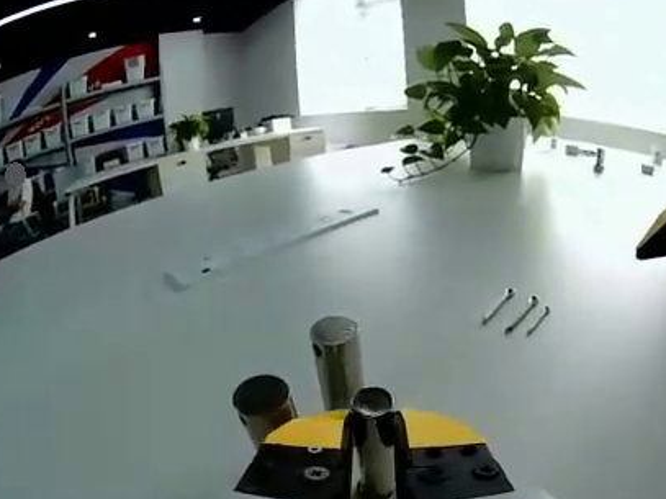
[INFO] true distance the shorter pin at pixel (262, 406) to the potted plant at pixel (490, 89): 74.2 cm
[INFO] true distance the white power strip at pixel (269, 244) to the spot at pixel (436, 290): 21.6 cm
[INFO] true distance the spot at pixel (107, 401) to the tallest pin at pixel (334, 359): 17.2 cm
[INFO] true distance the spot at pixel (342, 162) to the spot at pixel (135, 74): 485.9 cm
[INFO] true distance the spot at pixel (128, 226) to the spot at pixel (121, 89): 485.8 cm
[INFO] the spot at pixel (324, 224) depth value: 45.7 cm
